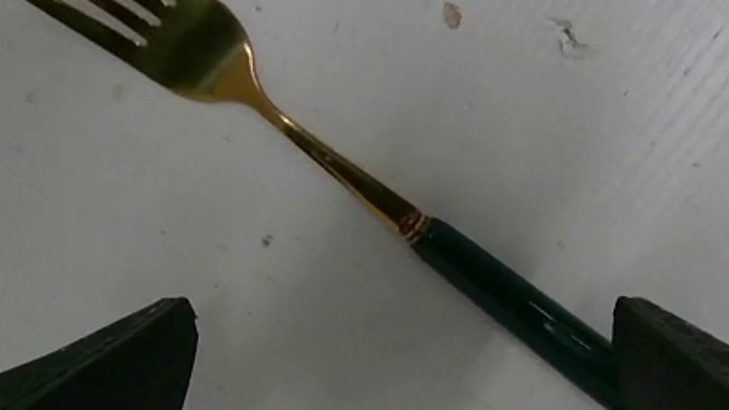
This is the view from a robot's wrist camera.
Looking through the camera, the green-handled fork at (186, 40) is about 157 mm away.
The off-center distance of the green-handled fork at (186, 40) from the gripper centerline is 47 mm left.
